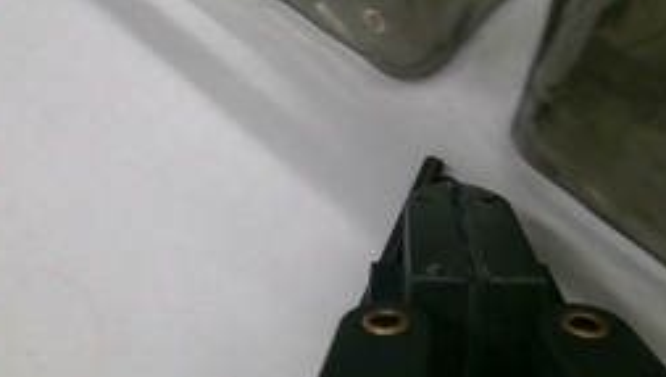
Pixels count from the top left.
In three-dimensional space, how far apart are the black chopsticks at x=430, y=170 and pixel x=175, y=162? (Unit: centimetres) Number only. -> 5.4
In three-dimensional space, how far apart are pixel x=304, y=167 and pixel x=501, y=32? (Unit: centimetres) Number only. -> 5.4
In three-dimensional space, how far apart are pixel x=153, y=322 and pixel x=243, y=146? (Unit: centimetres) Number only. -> 4.0
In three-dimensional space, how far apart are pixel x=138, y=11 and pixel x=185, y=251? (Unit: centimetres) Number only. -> 6.3
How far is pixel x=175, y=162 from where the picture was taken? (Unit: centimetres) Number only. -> 12.6
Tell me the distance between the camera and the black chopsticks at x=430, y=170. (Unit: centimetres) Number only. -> 11.6
